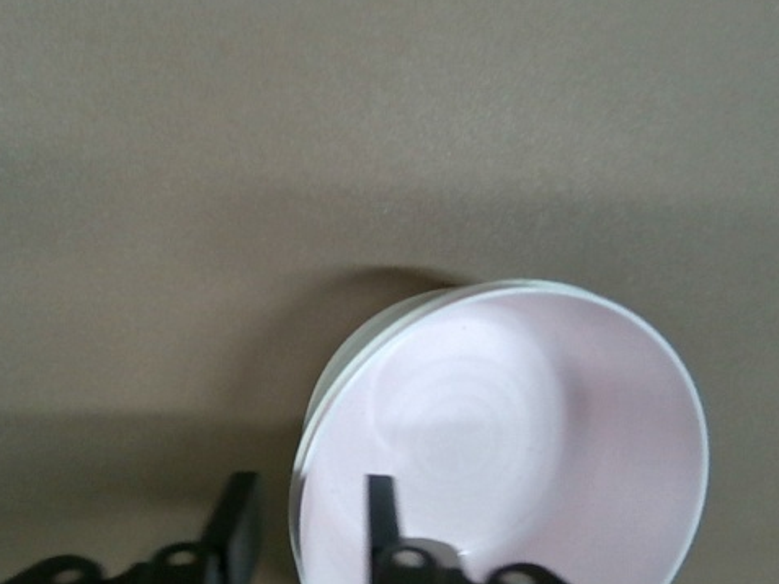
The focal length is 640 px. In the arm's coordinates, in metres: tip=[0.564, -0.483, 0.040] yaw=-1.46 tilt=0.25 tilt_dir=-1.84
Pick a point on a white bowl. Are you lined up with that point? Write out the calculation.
White bowl: at (533, 420)
Where the gripper would land: (309, 528)
Offset right in the picture ≈ 0.077 m
Offset up in the picture ≈ 0.015 m
Picture right, in the arm's axes = (cos(yaw), sin(yaw)) = (cos(-1.46), sin(-1.46)) = (0.111, -0.994)
Picture up, in the arm's axes = (-sin(yaw), cos(yaw)) = (0.994, 0.111)
Move = offset right × picture right + offset up × picture up = 0.077 × (0.111, -0.994) + 0.015 × (0.994, 0.111) = (0.023, -0.075) m
New position = tip + move = (0.564, -0.483) + (0.023, -0.075) = (0.587, -0.558) m
Length of the move = √(0.023² + (-0.075)²) = 0.078 m
Lined up (within 0.02 m)? 0.078 ≥ 0.02, so no
